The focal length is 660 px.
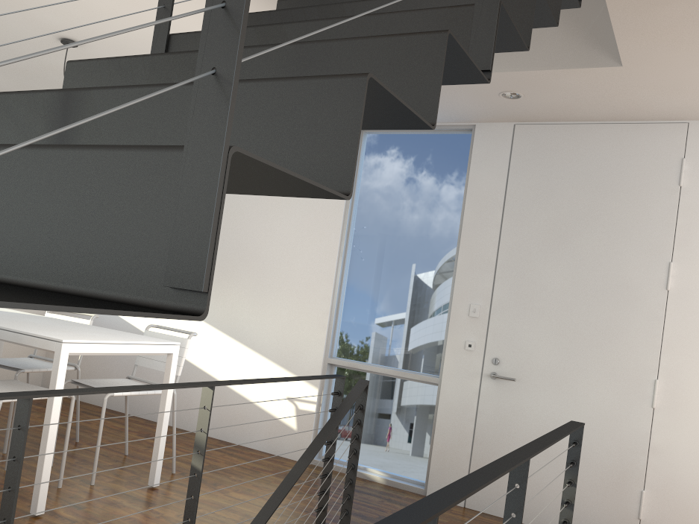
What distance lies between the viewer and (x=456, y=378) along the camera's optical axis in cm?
378

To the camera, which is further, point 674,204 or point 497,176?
point 497,176

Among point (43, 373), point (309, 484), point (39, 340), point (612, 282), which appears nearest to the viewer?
point (39, 340)

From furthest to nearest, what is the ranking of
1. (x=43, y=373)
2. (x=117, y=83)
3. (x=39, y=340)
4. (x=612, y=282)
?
(x=43, y=373) → (x=612, y=282) → (x=39, y=340) → (x=117, y=83)

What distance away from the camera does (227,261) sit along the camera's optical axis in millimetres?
4645

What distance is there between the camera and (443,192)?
4.03 meters

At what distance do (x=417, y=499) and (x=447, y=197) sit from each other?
5.82 ft

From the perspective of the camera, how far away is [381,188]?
4.23 m

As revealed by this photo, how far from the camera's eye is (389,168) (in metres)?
4.22

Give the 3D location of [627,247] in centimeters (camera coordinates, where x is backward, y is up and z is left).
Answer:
(-344, 7, -144)

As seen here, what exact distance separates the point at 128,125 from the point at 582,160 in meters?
3.04

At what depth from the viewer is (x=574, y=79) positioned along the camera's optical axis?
3.06 meters

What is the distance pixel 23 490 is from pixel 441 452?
7.08ft

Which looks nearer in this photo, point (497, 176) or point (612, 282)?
point (612, 282)

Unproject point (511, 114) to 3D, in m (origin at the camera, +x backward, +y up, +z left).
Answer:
(-3.68, 0.81, -0.89)

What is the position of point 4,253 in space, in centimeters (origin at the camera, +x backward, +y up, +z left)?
(-77, 1, 40)

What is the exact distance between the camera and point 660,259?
132 inches

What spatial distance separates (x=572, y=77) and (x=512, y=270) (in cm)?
112

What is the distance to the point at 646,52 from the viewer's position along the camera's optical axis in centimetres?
268

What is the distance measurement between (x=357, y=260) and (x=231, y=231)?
39.2 inches

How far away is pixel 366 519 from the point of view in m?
3.21

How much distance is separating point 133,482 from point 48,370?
0.88 meters

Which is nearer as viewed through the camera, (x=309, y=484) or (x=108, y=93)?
(x=108, y=93)
